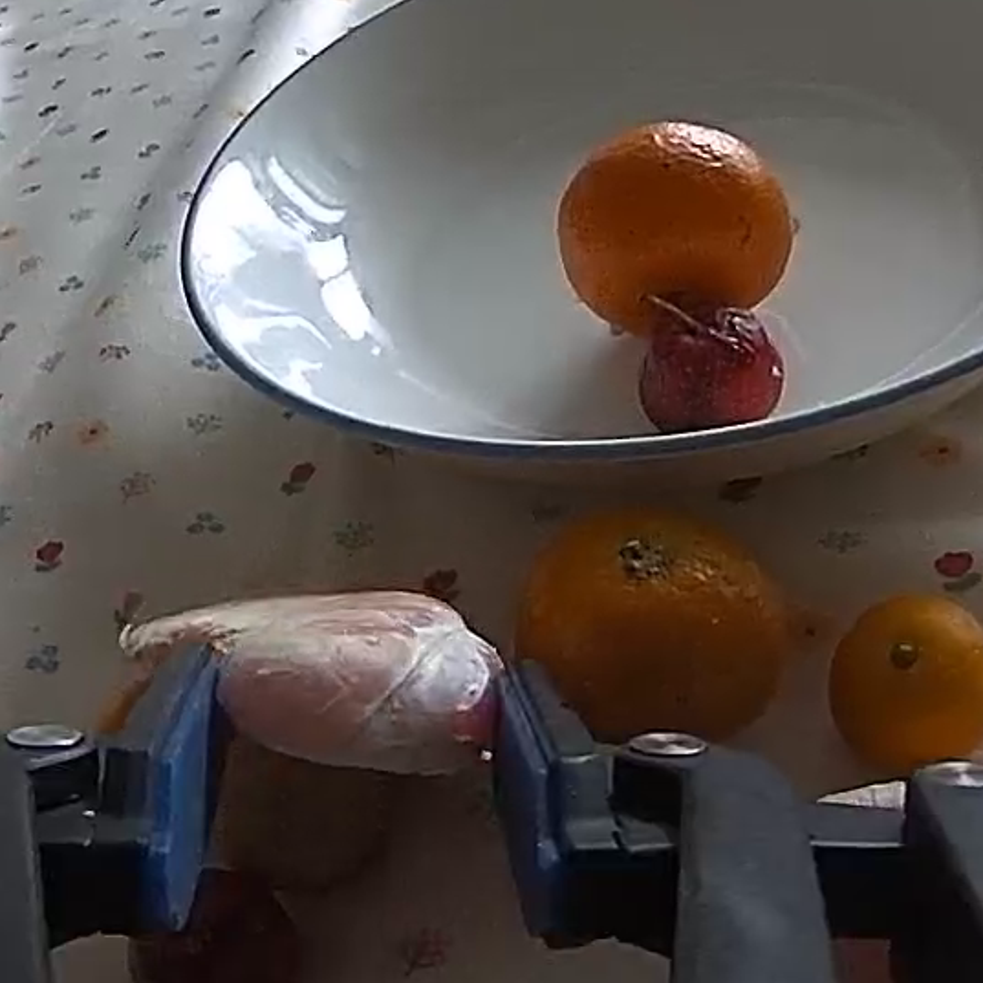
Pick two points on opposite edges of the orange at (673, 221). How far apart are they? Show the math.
Physical size ≈ 4.4 cm
Opposite edges: (561, 248), (784, 196)
Size in the image = sqrt((784 - 561)^2 + (248 - 196)^2) = 229 px
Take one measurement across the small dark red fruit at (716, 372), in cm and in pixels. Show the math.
Physical size ≈ 2.4 cm
Opposite edges: (643, 362), (782, 382)
Size in the image = sqrt((782 - 643)^2 + (382 - 362)^2) = 140 px
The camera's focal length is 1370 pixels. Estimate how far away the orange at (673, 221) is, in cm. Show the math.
Distance from the camera = focal length * physical size / size in the image = 1370 * 4.4 / 229 = 26.3 cm
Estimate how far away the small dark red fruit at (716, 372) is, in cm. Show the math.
Distance from the camera = focal length * physical size / size in the image = 1370 * 2.4 / 140 = 23.5 cm
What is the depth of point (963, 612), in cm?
17.7
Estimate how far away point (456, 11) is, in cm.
34.8
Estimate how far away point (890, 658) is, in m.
0.173
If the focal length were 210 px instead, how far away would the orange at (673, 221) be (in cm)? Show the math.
Distance from the camera = focal length * physical size / size in the image = 210 * 4.4 / 229 = 4.0 cm
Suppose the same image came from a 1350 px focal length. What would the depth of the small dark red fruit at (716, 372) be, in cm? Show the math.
Distance from the camera = focal length * physical size / size in the image = 1350 * 2.4 / 140 = 23.1 cm
